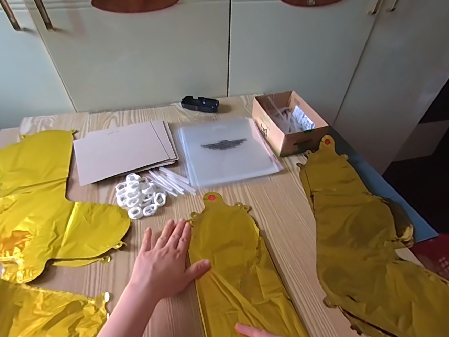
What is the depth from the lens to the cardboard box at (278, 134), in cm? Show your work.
Opposite edges: (255, 123), (328, 123)
Physical size parallel to the image plane ≈ 19.0 cm
Size in pixels = 328 − 255 = 73 px
Focal length ≈ 250 px
Distance from the camera = focal length × physical size / size in pixels = 250 × 19.0 / 73 = 65.1 cm
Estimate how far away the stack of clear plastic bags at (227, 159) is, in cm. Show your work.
Opposite edges: (187, 176), (277, 159)
Physical size parallel to the image plane ≈ 23.2 cm
Size in pixels = √((277 − 187)² + (176 − 159)²) = 92 px
Distance from the camera = focal length × physical size / size in pixels = 250 × 23.2 / 92 = 63.0 cm
